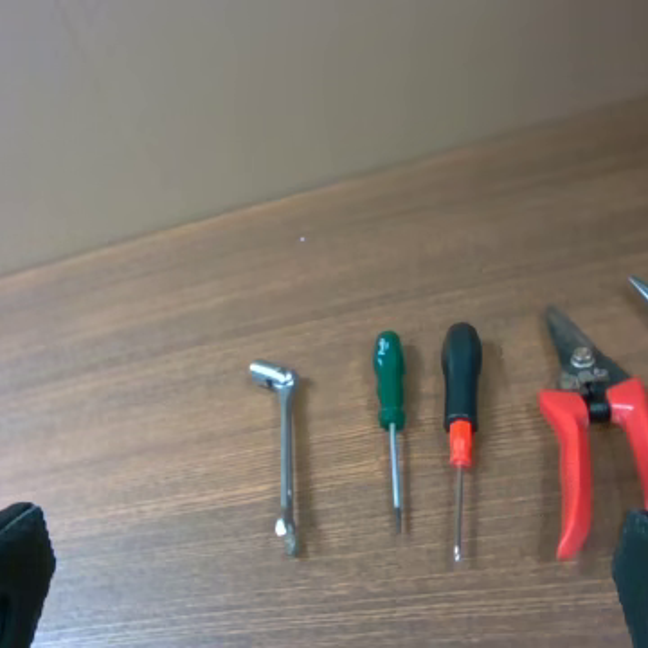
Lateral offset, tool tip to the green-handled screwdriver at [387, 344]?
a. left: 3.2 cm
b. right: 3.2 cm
b
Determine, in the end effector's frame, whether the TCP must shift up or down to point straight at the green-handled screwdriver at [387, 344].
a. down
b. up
a
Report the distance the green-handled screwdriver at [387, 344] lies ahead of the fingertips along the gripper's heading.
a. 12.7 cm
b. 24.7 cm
b
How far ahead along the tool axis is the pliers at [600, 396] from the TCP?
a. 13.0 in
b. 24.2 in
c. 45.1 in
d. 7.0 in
d
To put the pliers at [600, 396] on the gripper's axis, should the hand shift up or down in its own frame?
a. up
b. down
b
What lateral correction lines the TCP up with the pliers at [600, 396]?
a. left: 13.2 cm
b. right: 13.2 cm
b
